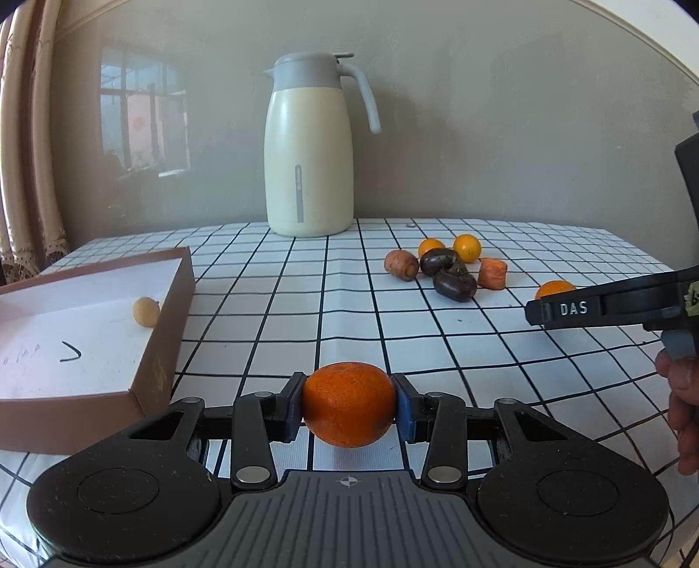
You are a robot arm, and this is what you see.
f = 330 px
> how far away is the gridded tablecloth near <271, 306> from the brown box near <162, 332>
117 mm
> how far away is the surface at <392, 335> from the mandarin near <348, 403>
135 mm
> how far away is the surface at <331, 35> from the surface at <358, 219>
346 mm
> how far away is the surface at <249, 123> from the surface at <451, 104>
361 mm
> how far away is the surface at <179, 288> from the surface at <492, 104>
589 mm
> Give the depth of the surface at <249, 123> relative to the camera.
496 mm
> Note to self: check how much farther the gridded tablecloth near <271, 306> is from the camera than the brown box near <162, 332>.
104 mm
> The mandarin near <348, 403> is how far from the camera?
117 mm
